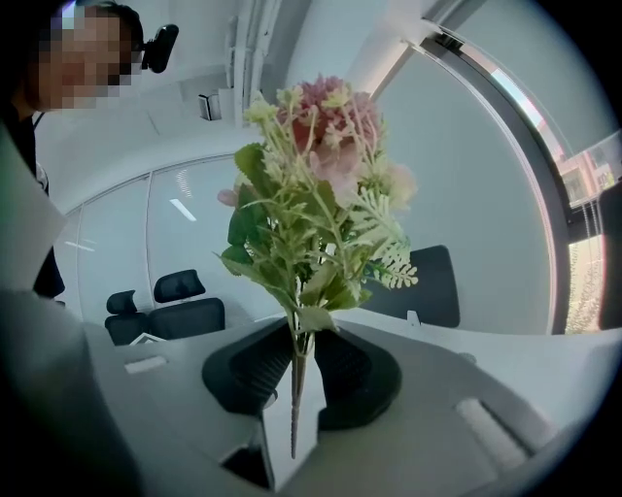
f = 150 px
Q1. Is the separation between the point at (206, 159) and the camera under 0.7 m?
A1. Nope.

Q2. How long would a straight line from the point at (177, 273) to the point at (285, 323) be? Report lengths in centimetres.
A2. ~105.4 cm.

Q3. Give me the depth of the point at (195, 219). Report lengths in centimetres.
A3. ~105.9 cm.

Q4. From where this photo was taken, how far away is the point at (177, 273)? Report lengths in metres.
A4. ~0.739 m.

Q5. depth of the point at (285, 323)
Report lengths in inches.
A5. ~3.7 in.

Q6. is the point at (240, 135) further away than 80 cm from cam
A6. Yep.

